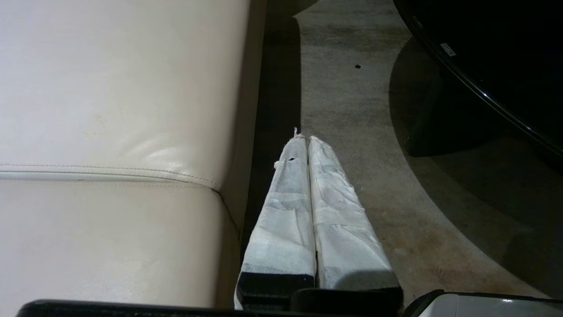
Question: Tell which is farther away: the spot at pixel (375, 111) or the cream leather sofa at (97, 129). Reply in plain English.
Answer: I'd go with the spot at pixel (375, 111).

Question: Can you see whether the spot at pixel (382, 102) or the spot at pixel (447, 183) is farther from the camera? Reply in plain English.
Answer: That's the spot at pixel (382, 102).

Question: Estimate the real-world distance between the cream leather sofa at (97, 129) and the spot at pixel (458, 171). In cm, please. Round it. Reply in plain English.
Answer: Just about 81 cm.

